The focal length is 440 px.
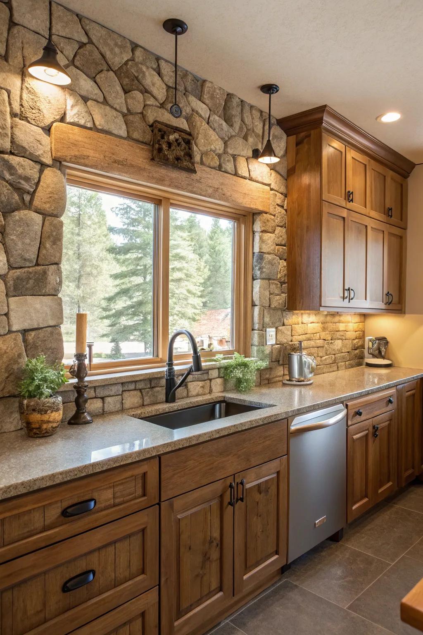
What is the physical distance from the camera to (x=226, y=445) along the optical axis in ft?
6.49

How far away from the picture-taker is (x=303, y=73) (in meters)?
2.54

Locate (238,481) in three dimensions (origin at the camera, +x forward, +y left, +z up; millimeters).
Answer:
(2033, -126, -763)

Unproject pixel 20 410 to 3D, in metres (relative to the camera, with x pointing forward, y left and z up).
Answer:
(1.75, 0.77, -0.37)

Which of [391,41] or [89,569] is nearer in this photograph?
[89,569]

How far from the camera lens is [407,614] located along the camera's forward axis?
923 mm

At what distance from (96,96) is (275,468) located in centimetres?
205

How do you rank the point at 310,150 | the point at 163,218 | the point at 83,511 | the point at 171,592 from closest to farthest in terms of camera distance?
the point at 83,511
the point at 171,592
the point at 163,218
the point at 310,150

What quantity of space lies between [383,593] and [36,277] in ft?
7.67

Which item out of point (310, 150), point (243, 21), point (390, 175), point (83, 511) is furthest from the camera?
point (390, 175)

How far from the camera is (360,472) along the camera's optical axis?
2.92 meters

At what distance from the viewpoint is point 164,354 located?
2600mm

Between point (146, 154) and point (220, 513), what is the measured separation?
5.95 feet

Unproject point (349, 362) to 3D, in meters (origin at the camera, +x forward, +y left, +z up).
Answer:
(4.06, -1.29, -0.42)

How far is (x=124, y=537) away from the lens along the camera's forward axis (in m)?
1.56

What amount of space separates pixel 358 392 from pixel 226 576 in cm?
142

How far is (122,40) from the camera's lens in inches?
86.9

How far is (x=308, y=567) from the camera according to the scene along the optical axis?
2490 mm

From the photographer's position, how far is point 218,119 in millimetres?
2711

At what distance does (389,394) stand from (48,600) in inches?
104

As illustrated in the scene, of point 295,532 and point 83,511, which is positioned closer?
point 83,511

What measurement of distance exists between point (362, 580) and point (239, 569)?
798mm

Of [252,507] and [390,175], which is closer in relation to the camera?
[252,507]
